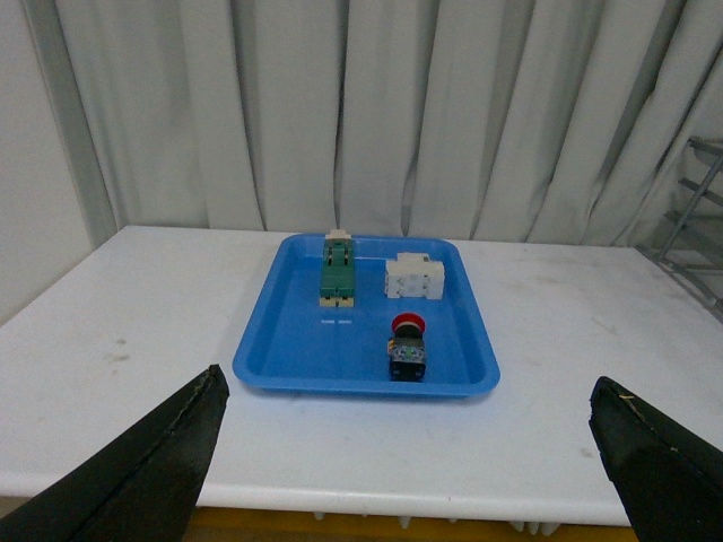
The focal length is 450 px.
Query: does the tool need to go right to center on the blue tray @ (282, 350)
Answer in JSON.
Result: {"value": false}
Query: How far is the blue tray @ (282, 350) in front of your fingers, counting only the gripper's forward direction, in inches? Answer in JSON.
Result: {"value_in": 12.8}
